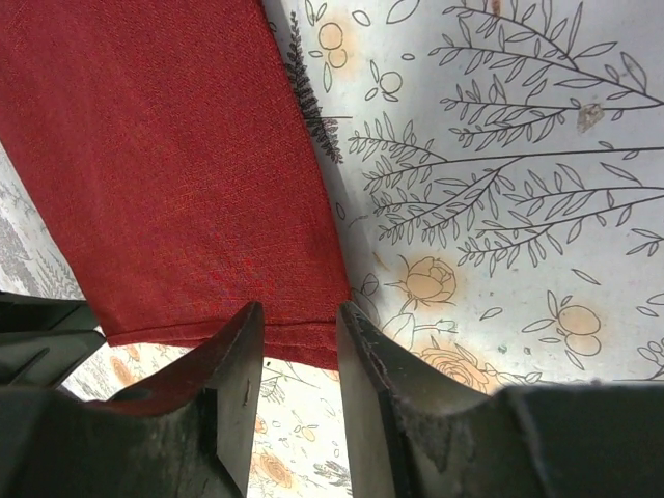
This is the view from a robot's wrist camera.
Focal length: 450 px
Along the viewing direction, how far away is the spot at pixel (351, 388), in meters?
0.104 meters
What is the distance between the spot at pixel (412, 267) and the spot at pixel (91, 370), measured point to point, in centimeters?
42.5 centimeters
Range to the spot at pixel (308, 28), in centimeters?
13.9 centimeters
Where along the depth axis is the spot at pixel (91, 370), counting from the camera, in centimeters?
45.1 centimeters
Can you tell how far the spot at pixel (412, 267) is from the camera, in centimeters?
15.5 centimeters
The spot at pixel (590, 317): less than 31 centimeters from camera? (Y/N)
Y
